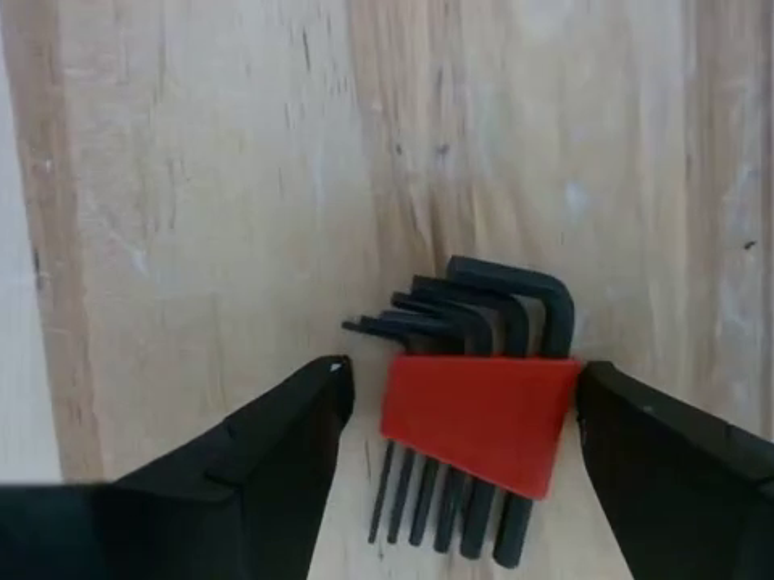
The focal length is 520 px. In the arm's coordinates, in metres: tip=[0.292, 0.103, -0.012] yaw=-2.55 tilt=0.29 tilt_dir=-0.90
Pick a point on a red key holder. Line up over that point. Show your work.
Red key holder: at (474, 410)
Going straight down, the gripper lands at: (465, 386)
Offset right in the image ≈ 0.001 m
Offset up in the image ≈ -0.002 m
Image right, in the arm's axes = (cos(yaw), sin(yaw)) = (cos(-2.55), sin(-2.55)) = (-0.830, -0.558)
Image up, in the arm's axes = (-sin(yaw), cos(yaw)) = (0.558, -0.830)
Move = offset right * image right + offset up * image up = 0.001 * (-0.830, -0.558) + (-0.002) * (0.558, -0.830) = (-0.002, 0.001) m
Goal = tip + move = (0.292, 0.103) + (-0.002, 0.001) = (0.290, 0.104) m
Distance to move = sqrt((-0.002)^2 + 0.001^2) = 0.002 m
Already lined up (within 0.02 m)? 0.002 < 0.02, so yes
